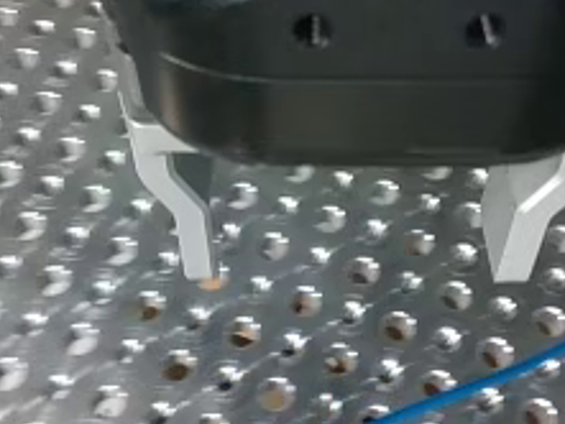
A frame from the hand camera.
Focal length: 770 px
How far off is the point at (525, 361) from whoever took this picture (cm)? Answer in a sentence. In this image, the depth of the point at (525, 361) is roughly 21.9 cm.
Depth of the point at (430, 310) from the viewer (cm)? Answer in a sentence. The range from the camera to the point at (430, 310) is 22.5 cm.
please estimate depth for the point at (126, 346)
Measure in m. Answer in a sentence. In camera coordinates, the point at (126, 346) has a depth of 0.215 m.
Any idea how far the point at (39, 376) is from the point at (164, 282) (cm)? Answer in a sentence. distance from the point at (39, 376) to the point at (164, 282) is roughly 4.2 cm
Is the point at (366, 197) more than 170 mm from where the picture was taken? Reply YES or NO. YES
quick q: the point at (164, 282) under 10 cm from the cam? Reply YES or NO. NO
